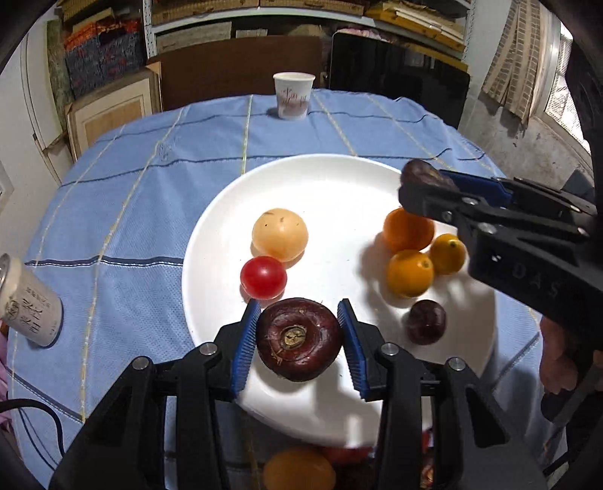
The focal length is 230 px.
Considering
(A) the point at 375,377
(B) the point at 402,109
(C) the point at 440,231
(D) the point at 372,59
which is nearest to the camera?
(A) the point at 375,377

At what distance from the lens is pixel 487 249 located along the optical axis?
0.199ft

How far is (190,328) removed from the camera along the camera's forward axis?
4.69 inches

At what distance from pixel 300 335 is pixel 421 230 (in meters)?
0.12

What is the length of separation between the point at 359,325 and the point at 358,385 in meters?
0.03

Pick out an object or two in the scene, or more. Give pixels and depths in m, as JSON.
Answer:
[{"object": "round white plate", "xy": [211, 241], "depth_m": 0.166}, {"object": "blue checked tablecloth", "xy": [143, 188], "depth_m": 0.247}]

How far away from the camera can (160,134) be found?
341 mm

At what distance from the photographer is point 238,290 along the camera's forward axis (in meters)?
0.17

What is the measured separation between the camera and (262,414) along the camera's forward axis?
0.314 feet

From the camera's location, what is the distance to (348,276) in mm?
183

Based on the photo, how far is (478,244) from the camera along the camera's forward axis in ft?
0.21

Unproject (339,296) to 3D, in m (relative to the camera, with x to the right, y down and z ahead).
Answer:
(0.032, 0.036, 0.172)

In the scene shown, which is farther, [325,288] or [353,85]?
[353,85]

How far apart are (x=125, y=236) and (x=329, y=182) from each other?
22.9 cm

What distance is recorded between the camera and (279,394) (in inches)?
4.60

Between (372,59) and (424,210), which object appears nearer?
(424,210)

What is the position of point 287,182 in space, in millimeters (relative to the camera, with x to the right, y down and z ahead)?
(-11, -65, 222)

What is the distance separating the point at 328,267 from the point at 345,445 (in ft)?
0.43
